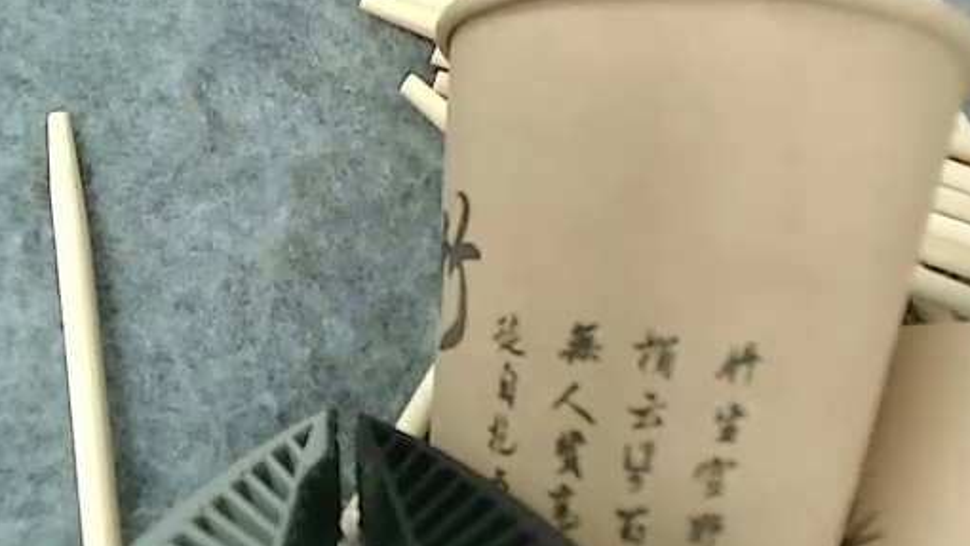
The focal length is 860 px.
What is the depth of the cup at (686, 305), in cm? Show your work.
True span ≈ 6.1 cm
Edge pixels: (444, 230), (887, 367)
Apparent span = sqrt((887 - 444)^2 + (367 - 230)^2) = 464 px
Depth = focal length * true span / apparent span = 860 * 6.1 / 464 = 11.3 cm
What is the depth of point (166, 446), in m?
0.16
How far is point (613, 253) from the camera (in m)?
0.11
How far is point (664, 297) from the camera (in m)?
0.11
